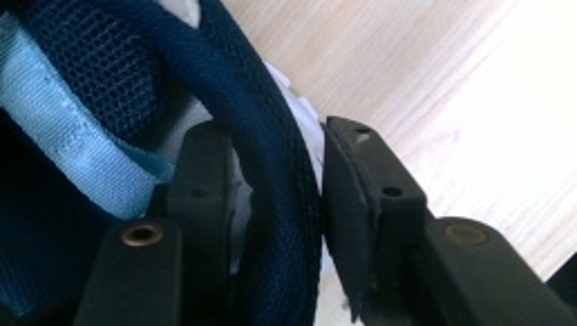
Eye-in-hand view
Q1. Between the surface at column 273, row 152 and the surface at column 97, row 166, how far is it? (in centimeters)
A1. Approximately 6.6 centimeters

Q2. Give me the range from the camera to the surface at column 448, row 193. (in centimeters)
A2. Approximately 18.9 centimeters

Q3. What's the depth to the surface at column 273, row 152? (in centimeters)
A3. Approximately 9.4 centimeters

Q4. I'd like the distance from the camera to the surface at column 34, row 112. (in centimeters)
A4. Approximately 13.1 centimeters

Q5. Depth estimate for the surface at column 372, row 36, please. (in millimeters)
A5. Approximately 166 millimeters

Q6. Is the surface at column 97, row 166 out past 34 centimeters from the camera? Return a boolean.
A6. False

